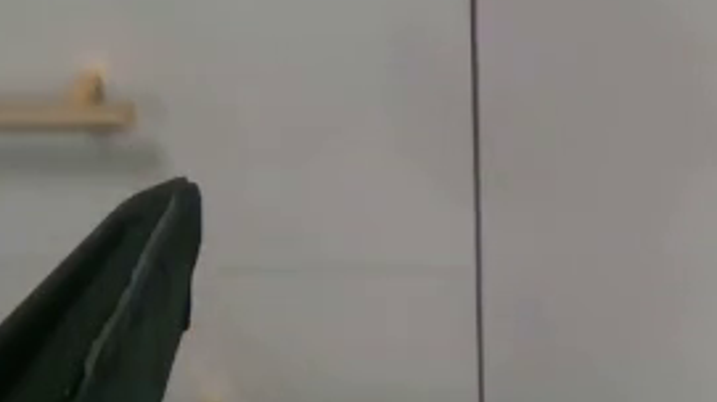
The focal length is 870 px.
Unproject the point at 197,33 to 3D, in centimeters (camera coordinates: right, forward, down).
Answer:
(-6.4, 36.4, -6.8)

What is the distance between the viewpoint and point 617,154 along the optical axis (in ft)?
1.271

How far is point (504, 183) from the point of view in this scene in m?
0.411

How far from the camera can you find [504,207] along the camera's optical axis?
424mm

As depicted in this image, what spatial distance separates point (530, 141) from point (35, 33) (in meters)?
0.214

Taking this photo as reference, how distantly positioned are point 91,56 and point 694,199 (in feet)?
0.924

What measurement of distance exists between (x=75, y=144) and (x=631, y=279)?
0.289 meters

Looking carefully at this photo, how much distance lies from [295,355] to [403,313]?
8.3 cm

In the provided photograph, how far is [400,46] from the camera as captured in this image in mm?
355

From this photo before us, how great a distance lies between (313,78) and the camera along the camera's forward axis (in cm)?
37.4

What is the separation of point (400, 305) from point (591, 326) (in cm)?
11.2

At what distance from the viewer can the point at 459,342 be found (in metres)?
0.516

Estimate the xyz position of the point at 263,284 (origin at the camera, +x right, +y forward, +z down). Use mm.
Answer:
(-51, 491, 46)

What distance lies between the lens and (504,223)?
433mm

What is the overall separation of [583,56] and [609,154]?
0.060 meters

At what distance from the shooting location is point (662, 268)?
44.8cm

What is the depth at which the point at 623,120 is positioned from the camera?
371 mm

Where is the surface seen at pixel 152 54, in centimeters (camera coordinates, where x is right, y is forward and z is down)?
(-8.4, 37.6, -6.1)
